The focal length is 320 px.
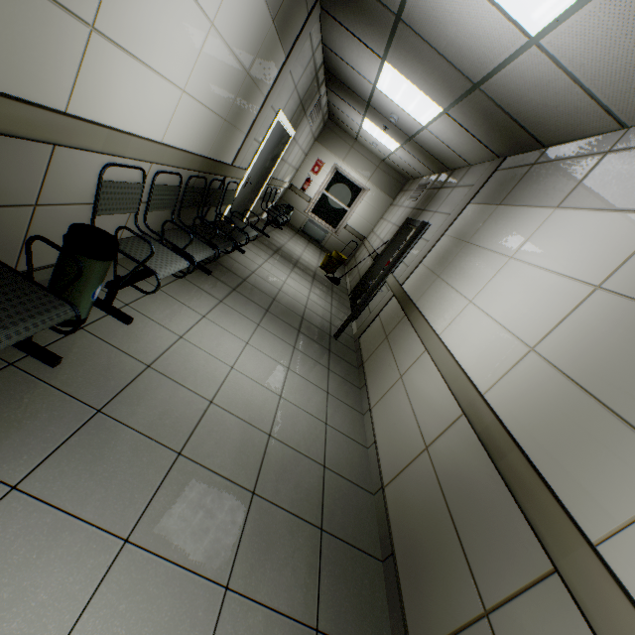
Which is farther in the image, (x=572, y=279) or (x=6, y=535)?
(x=572, y=279)

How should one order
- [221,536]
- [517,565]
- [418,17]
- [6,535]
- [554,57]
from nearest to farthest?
1. [6,535]
2. [517,565]
3. [221,536]
4. [554,57]
5. [418,17]

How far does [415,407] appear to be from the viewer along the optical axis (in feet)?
9.07

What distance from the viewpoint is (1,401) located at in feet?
4.99

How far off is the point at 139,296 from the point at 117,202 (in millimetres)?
793

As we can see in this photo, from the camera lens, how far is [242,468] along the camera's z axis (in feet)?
6.61

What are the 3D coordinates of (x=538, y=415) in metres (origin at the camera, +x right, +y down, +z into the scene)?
(1.21, 0.53, 1.74)

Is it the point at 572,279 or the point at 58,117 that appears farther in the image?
the point at 572,279

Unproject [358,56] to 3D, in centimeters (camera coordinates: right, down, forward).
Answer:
(56, -357, 433)

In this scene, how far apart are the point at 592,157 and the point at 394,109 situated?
11.6ft

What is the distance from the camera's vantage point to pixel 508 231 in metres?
3.08

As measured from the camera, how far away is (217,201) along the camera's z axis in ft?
14.7

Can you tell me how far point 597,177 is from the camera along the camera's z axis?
241 centimetres

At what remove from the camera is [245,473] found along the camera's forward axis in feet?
6.56

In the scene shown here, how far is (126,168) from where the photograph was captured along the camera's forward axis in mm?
2430

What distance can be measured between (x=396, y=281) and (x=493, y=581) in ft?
13.2

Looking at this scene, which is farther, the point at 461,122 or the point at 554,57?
the point at 461,122

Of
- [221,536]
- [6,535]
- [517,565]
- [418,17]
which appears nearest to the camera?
[6,535]

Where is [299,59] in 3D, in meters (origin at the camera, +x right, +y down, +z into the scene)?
(-0.25, -3.53, 4.34)

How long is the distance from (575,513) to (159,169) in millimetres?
3633

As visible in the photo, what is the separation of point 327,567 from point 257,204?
7177mm

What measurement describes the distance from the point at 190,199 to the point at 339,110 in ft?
19.0

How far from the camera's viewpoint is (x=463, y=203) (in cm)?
447
